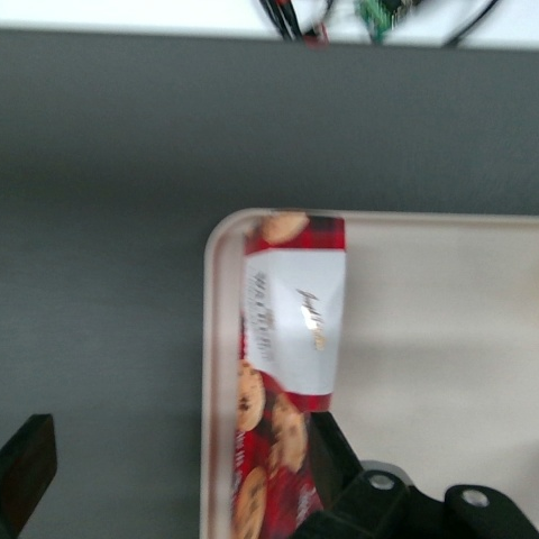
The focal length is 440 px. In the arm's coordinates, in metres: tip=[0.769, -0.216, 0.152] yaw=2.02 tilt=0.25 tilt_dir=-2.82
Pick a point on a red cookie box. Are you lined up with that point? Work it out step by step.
Red cookie box: at (292, 326)
Spot straight below the gripper: (185, 367)
Error right in the picture: about 0.053 m
Error up in the picture: about 0.031 m
Picture right, in the arm's axes = (cos(yaw), sin(yaw)) = (cos(2.02), sin(2.02)) = (-0.434, 0.901)
Picture up, in the arm's axes = (-sin(yaw), cos(yaw)) = (-0.901, -0.434)
Move = error right * picture right + error up * picture up = 0.053 * (-0.434, 0.901) + 0.031 * (-0.901, -0.434) = (-0.051, 0.034) m
New position = tip + move = (0.769, -0.216) + (-0.051, 0.034) = (0.718, -0.182) m
Length of the move = sqrt((-0.051)^2 + 0.034^2) = 0.061 m
Lined up (within 0.02 m)? 0.061 >= 0.02, so no
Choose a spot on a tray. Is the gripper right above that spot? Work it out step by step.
Tray: at (219, 371)
Spot straight below the gripper: (185, 367)
Error right in the picture: about 0.023 m
Error up in the picture: about -0.002 m
Picture right, in the arm's axes = (cos(yaw), sin(yaw)) = (cos(2.02), sin(2.02)) = (-0.434, 0.901)
Picture up, in the arm's axes = (-sin(yaw), cos(yaw)) = (-0.901, -0.434)
Move = error right * picture right + error up * picture up = 0.023 * (-0.434, 0.901) + (-0.002) * (-0.901, -0.434) = (-0.008, 0.022) m
New position = tip + move = (0.769, -0.216) + (-0.008, 0.022) = (0.761, -0.194) m
Length of the move = sqrt((-0.008)^2 + 0.022^2) = 0.023 m
Lined up (within 0.02 m)? 0.023 >= 0.02, so no
